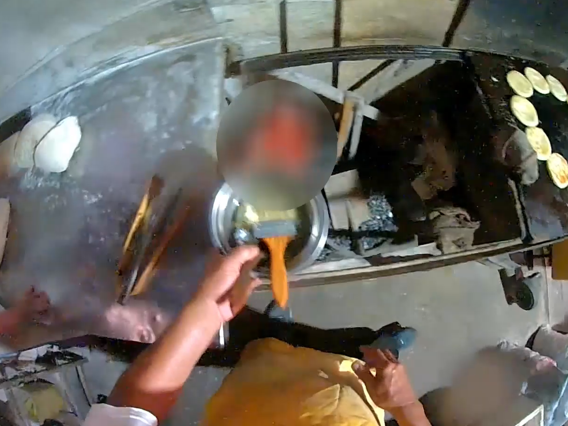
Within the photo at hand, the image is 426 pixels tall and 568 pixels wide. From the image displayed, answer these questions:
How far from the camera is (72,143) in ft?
2.153

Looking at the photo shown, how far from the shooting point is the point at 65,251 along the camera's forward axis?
0.600 m

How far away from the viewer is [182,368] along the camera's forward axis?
344mm

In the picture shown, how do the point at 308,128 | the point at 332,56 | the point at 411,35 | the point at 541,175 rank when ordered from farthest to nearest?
the point at 308,128 > the point at 332,56 > the point at 411,35 > the point at 541,175

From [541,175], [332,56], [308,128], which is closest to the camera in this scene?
[541,175]

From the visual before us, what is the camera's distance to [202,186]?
23.89 inches

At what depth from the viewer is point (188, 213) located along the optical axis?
0.589 m

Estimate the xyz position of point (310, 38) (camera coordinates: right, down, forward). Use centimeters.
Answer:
(7.5, -49.4, 70.3)

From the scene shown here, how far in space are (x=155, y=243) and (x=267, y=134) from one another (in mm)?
613

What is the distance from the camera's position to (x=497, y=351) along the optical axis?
3.383 feet

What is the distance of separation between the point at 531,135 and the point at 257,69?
80.6 centimetres

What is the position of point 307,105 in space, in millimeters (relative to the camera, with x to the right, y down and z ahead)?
(89, -401, 1017)

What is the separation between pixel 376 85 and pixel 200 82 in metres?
0.551

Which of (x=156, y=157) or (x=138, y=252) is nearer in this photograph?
(x=138, y=252)

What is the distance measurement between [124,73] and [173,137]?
338mm

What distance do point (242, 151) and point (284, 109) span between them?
222 mm

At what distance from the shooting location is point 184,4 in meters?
0.546

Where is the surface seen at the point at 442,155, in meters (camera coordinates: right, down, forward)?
(0.580, -0.214, 0.927)

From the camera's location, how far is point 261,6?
0.599 m

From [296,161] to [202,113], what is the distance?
504mm

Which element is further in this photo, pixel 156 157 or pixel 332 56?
pixel 332 56

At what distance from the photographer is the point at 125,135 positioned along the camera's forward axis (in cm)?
65.6

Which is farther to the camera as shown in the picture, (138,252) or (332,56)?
(332,56)
